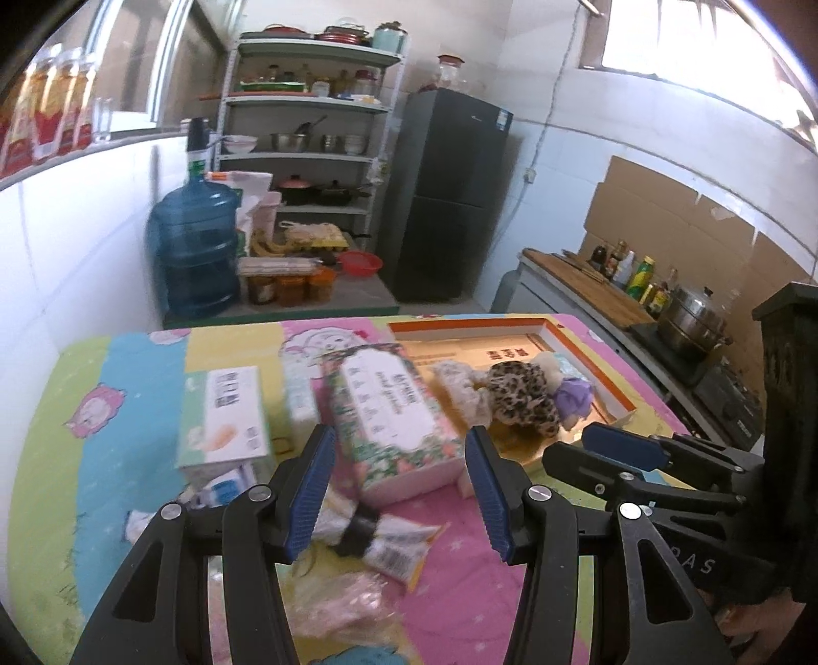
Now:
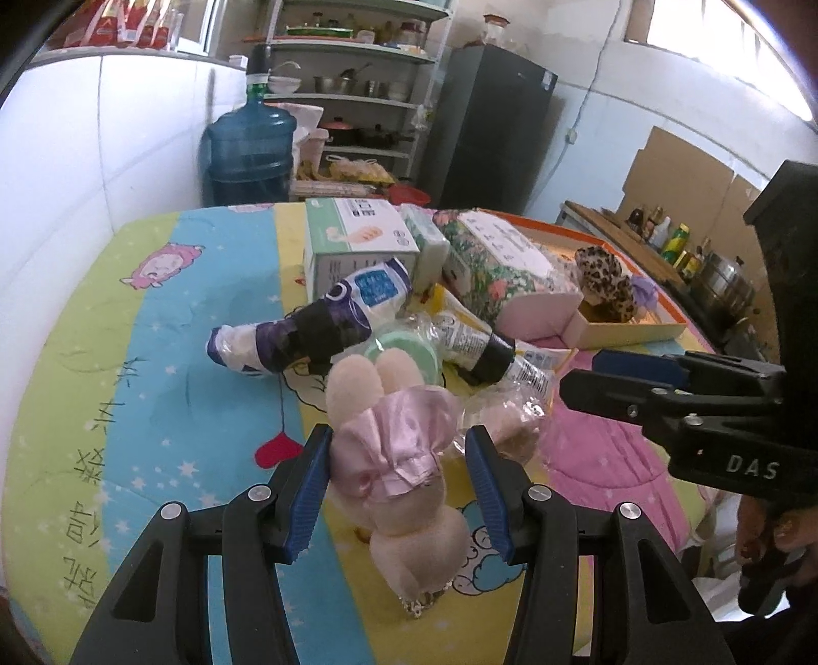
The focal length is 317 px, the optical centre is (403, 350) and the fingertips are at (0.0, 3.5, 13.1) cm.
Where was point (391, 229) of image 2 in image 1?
[246, 426]
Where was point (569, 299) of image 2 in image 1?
[447, 466]
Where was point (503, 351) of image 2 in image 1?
[365, 531]
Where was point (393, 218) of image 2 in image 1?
[252, 407]
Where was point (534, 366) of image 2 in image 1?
[396, 545]
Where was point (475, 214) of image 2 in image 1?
[362, 355]
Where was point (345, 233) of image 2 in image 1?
[205, 436]
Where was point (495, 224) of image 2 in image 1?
[380, 371]
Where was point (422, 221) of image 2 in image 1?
[295, 386]
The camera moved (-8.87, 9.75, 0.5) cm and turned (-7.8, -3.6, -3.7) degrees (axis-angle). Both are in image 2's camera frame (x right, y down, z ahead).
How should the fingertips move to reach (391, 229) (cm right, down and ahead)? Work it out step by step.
Match in image 1: (246, 426)
Lens distortion: too large to triangulate
Depth by eye ~ 19.8 cm
Right of the camera ~ -0.8 cm
Down from the camera ~ -7.9 cm
From the fingertips = (right, down, depth) - fingertips = (-0.8, -7.9, 19.8) - (0.0, 3.5, 13.1) = (-0.8, -11.4, 6.7) cm
Would the fingertips close on that exact spot? no
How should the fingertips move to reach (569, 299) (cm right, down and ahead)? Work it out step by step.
Match in image 1: (447, 466)
Lens distortion: too large to triangulate
Depth by eye ~ 22.6 cm
Right of the camera ~ 13.2 cm
Down from the camera ~ -4.1 cm
From the fingertips = (right, down, depth) - fingertips = (13.2, -4.1, 22.6) - (0.0, 3.5, 13.1) = (13.2, -7.6, 9.5) cm
Would the fingertips close on that exact spot? no
